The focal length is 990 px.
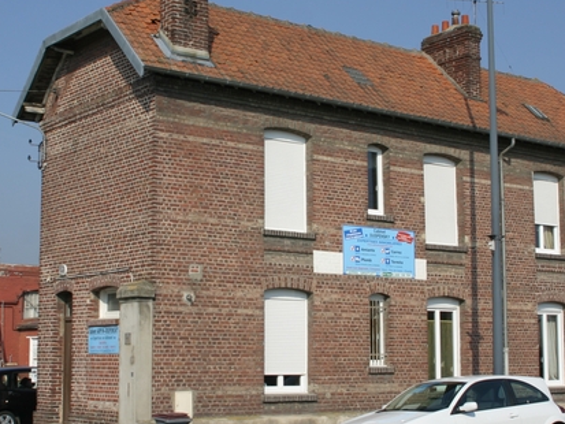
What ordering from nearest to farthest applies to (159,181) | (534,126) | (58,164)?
1. (159,181)
2. (58,164)
3. (534,126)

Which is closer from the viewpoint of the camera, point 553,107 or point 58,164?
point 58,164

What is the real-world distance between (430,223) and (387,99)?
303 centimetres

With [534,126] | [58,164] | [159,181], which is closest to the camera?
[159,181]

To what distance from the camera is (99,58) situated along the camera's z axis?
2075cm

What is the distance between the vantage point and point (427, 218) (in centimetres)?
2291

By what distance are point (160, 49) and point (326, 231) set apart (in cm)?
507

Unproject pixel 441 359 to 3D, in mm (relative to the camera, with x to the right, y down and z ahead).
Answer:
(3629, 3363, 22596)

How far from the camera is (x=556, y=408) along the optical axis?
15.4 meters

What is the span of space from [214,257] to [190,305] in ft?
3.54

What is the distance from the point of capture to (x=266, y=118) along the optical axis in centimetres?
2018

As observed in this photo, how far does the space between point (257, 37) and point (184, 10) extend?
3.09 meters

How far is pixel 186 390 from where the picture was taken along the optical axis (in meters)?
18.3

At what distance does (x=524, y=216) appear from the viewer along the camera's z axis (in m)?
24.7

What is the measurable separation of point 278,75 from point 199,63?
2.01 m

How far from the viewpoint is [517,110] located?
87.2ft

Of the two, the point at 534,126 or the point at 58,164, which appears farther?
the point at 534,126

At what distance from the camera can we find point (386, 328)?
71.0 ft

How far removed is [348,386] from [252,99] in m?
6.28

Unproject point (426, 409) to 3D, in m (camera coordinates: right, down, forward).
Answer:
(2.08, 2.86, 14.30)

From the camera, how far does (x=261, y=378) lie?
1943 centimetres

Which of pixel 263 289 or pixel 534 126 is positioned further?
pixel 534 126

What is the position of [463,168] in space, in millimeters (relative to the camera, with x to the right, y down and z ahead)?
(4304, -1026, 23676)
